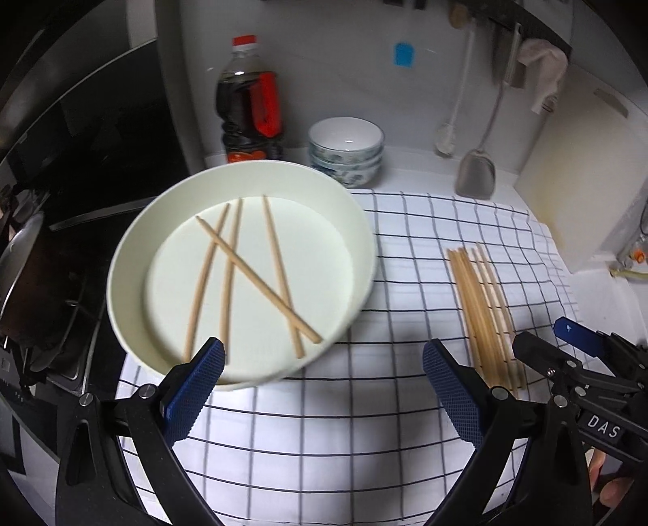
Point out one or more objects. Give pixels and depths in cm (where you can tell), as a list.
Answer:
- hanging spatula (476, 170): 36.5 cm
- soy sauce bottle (249, 105): 27.2 cm
- pot (24, 283)
- white round dish (134, 324): 20.4 cm

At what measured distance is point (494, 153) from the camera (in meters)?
0.42

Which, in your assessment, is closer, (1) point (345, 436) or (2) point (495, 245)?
(1) point (345, 436)

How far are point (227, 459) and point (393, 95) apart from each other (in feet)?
1.83

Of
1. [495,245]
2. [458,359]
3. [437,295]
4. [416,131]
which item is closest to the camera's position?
[458,359]

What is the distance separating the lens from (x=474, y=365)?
237mm

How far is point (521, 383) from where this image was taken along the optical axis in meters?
0.22

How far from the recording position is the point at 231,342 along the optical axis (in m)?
0.23

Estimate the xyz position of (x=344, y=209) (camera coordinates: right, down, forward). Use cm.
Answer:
(2.3, -7.1, 28.4)

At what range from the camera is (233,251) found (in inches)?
11.14

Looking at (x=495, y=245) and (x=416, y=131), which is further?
(x=416, y=131)

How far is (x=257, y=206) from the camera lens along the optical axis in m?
0.34

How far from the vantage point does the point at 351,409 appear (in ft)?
0.70

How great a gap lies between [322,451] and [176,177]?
0.46 m

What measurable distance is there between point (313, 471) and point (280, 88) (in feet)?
1.70

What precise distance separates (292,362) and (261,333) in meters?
0.04

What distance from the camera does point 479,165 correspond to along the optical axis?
0.36 metres

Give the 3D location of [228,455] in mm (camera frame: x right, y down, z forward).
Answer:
(-91, 177, 175)
